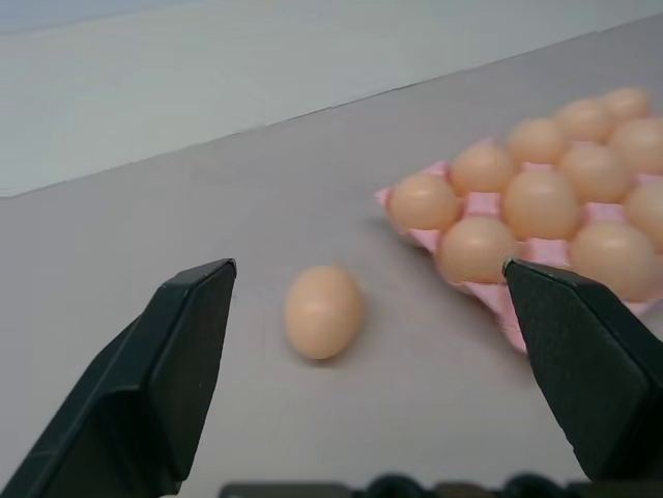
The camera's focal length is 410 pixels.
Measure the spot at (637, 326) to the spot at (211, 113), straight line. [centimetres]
My estimate is 36.7cm.
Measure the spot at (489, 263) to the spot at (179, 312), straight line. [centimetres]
My estimate is 16.1cm.
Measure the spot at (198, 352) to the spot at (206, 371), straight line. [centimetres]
My estimate is 0.7cm.
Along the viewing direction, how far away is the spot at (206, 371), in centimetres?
It's about 8.2cm away.
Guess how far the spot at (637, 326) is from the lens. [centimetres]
That's 6.7cm.
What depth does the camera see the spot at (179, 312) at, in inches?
Estimated at 2.8in.
